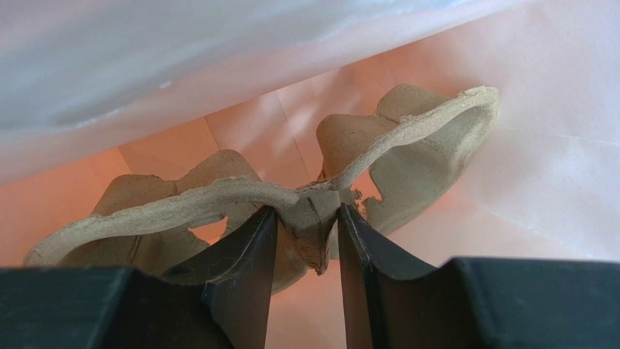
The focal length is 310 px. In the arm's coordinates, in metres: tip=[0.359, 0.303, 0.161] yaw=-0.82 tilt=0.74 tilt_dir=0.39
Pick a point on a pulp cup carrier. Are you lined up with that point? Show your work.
Pulp cup carrier: pixel (407, 153)
Where the gripper would land if lowered straight down: (304, 209)
Gap right in the picture ~ 0.054 m
Gap up in the picture ~ 0.025 m
Picture right, in the arm's axes = (cos(yaw), sin(yaw)) = (cos(-0.82), sin(-0.82)) = (0.682, -0.731)
Picture up, in the arm's axes = (-sin(yaw), cos(yaw)) = (0.731, 0.682)
Move = gap right * picture right + gap up * picture up = 0.054 * (0.682, -0.731) + 0.025 * (0.731, 0.682) = (0.055, -0.022) m
Target = tip + move = (0.359, 0.303) + (0.055, -0.022) = (0.414, 0.281) m
Distance to move = sqrt(0.055**2 + (-0.022)**2) = 0.059 m
Lined up (within 0.02 m)? 0.059 >= 0.02, so no
